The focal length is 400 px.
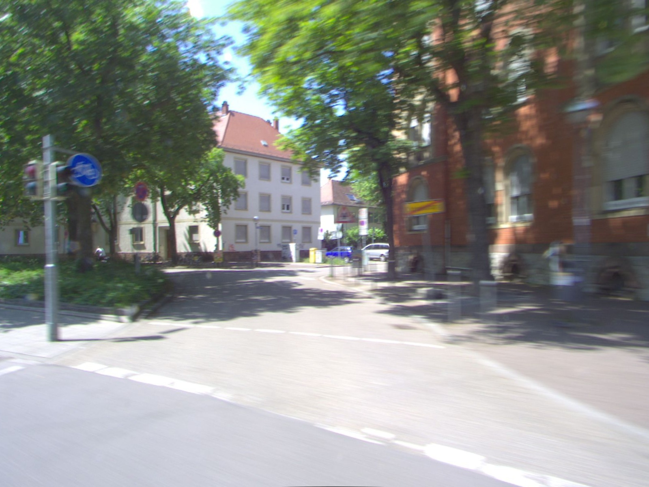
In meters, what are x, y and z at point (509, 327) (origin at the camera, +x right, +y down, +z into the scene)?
(3.29, 1.44, 7.00)

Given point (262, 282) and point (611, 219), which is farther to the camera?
point (262, 282)

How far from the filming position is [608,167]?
10.3 metres

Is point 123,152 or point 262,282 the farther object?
point 262,282

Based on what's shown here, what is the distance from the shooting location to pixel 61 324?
339 inches

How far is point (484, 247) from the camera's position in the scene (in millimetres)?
10448

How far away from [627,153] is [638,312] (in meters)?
4.13

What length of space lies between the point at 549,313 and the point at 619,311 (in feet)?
4.93

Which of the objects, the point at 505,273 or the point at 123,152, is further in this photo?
the point at 505,273

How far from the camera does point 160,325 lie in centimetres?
829

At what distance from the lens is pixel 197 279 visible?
65.4ft

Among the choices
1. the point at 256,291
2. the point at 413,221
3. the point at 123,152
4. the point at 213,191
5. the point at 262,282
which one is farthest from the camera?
the point at 213,191

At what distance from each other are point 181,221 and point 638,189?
36541 millimetres

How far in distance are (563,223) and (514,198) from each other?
3.26 meters

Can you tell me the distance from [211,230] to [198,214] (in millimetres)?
2231

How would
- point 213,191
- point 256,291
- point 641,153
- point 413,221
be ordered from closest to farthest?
point 641,153 < point 256,291 < point 413,221 < point 213,191

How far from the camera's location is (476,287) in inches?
416

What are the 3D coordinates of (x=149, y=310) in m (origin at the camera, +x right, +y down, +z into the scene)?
(-4.29, 1.59, 9.82)

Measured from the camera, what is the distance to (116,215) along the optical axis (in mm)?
36827

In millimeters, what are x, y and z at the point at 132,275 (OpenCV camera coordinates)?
(-5893, 936, 12308)

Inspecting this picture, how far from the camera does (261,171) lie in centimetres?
3996

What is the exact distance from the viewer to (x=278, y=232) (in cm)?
4117

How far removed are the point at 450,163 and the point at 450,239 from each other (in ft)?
10.9
